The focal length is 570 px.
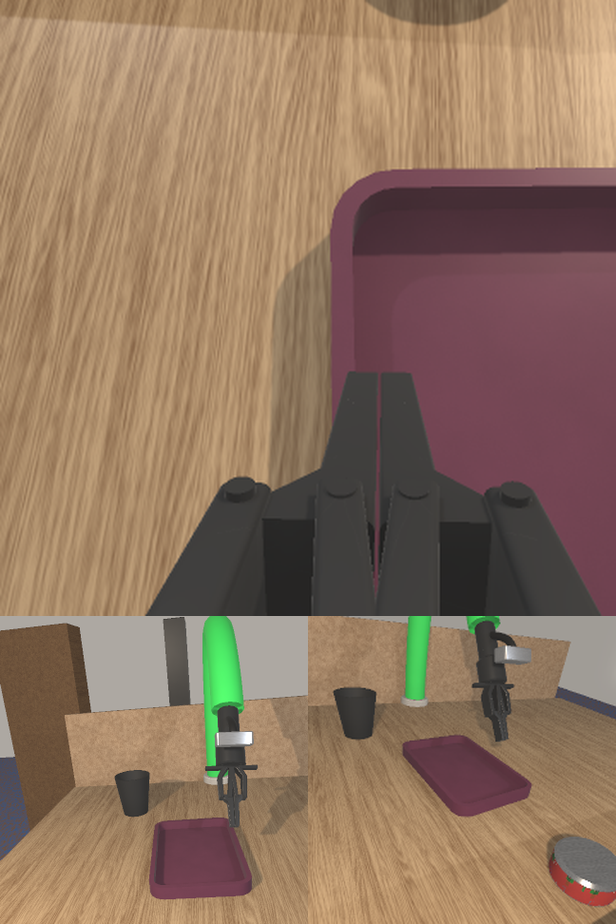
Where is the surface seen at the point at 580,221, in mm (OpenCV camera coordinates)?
(114, -36, 224)

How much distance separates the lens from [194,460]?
0.687ft

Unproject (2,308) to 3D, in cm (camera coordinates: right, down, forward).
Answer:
(-11.6, 0.0, 23.4)

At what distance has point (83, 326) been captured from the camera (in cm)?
22.9

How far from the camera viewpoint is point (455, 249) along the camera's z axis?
224mm

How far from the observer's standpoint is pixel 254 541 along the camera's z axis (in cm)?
7.9

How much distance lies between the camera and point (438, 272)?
0.727 feet

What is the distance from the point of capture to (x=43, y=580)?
7.92 inches

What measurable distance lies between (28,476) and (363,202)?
155 millimetres

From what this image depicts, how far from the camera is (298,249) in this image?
23.3 centimetres

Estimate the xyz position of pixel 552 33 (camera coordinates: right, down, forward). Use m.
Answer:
(0.117, -0.132, 0.259)

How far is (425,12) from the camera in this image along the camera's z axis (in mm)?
267

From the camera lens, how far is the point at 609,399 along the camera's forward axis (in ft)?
0.656

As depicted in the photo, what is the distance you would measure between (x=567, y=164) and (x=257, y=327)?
0.493 ft
